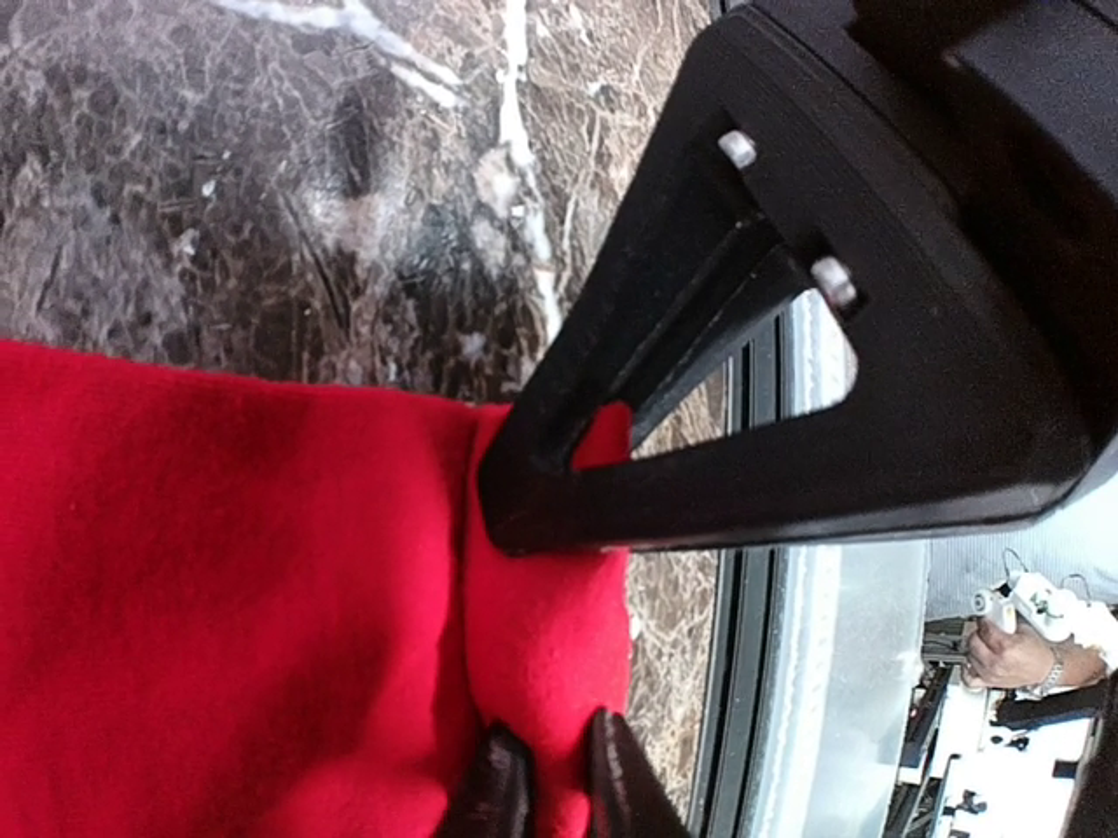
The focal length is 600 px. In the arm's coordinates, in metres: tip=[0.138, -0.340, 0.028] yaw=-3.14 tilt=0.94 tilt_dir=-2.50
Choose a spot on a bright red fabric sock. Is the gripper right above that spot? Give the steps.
Bright red fabric sock: pixel (269, 627)
Where the gripper would land: (489, 709)
Error right in the image: about -0.042 m
Error up in the image: about 0.024 m
Image right, in the arm's axes = (cos(yaw), sin(yaw)) = (cos(-3.14), sin(-3.14)) = (-1.000, -0.002)
Image up, in the arm's axes = (-sin(yaw), cos(yaw)) = (0.002, -1.000)
Move = error right * image right + error up * image up = -0.042 * (-1.000, -0.002) + 0.024 * (0.002, -1.000) = (0.042, -0.024) m
Target = tip + move = (0.138, -0.340) + (0.042, -0.024) = (0.180, -0.364) m
Length of the move = sqrt(0.042^2 + (-0.024)^2) = 0.048 m
Lined up (within 0.02 m)? 0.048 >= 0.02, so no
